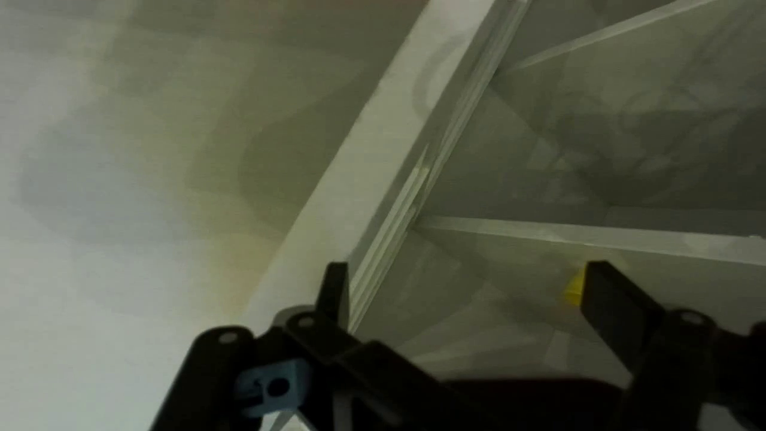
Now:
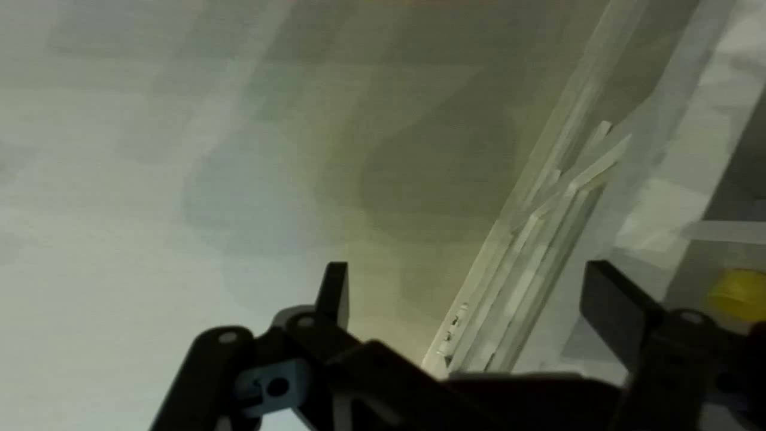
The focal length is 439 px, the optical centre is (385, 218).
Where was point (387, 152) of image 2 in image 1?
[271, 139]
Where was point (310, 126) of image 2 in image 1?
[184, 105]
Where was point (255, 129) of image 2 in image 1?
[115, 103]
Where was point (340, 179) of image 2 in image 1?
[217, 165]
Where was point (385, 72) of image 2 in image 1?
[270, 54]
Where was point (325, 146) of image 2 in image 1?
[200, 128]
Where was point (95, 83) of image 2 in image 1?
out of view
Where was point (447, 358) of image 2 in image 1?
hidden
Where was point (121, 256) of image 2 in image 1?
out of view
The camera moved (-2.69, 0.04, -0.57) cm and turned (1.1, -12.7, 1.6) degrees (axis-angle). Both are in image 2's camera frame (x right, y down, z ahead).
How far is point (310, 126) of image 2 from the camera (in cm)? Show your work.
In image 1: (184, 105)
Lens distortion: small
With the camera's turn undone = (184, 105) rotated by (-1.1, 12.7, -1.6) degrees = (290, 126)
Parallax in x = 290 - 310 = -20 px
Pixels from centre = 290 - 385 = -95 px
Depth = (focal length * move right - pixels from centre * move ahead) / parallax = (439 * (-2.69) - (-95) * (-0.57)) / (-20) = (-1180.91 - 54.15) / (-20) = -1235.06 / (-20) = 61.8 cm
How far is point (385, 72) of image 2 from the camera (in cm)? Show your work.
In image 1: (270, 54)
Lens distortion: small
With the camera's turn undone = (270, 54) rotated by (-1.1, 12.7, -1.6) degrees = (366, 71)
Parallax in x = 366 - 385 = -19 px
Pixels from centre = 366 - 385 = -19 px
Depth = (focal length * move right - pixels from centre * move ahead) / parallax = (439 * (-2.69) - (-19) * (-0.57)) / (-19) = (-1180.91 - 10.83) / (-19) = -1191.74 / (-19) = 62.7 cm
